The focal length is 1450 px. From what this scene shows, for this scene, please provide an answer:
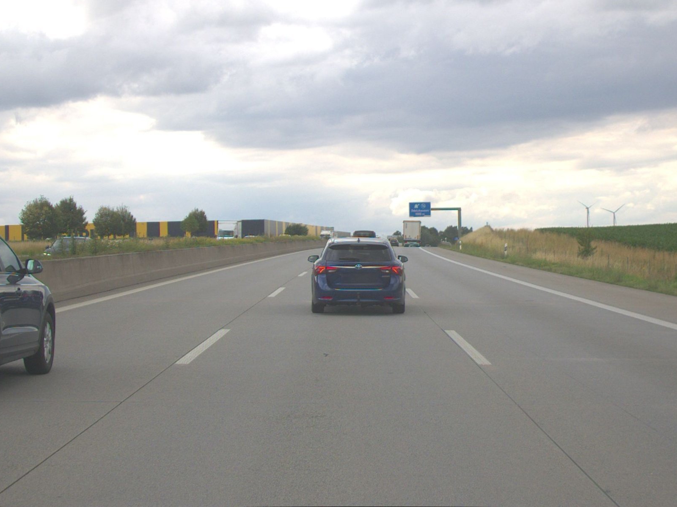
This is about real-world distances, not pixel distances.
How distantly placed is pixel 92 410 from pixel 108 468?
2.95 meters

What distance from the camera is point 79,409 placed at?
12.5 m

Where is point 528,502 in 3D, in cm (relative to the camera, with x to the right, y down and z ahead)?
(108, 141, 824)

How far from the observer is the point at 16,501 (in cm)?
815

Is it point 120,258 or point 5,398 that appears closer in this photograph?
point 5,398

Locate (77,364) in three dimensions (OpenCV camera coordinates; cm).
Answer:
(-296, 125, 1650)

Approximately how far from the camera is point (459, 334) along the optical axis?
21721 mm

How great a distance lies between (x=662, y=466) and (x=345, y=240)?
1642cm

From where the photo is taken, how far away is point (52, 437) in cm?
1069

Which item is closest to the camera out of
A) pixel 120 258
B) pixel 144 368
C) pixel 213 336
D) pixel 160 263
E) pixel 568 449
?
pixel 568 449

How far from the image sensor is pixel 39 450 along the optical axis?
1008cm

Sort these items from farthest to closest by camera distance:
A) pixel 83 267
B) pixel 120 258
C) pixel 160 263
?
pixel 160 263, pixel 120 258, pixel 83 267

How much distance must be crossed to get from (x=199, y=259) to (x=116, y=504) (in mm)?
47819

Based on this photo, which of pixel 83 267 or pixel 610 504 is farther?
pixel 83 267

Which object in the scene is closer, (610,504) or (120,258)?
(610,504)

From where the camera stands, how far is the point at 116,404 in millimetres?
12731

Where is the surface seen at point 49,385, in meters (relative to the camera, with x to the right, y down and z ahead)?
(-2.84, 1.29, 14.29)

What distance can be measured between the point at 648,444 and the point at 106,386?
5.72 metres

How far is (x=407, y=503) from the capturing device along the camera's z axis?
26.9 ft

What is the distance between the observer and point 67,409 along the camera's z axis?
40.6ft

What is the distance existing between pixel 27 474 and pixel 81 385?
203 inches

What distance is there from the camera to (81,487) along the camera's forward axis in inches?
339

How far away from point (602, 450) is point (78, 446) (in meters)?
3.71
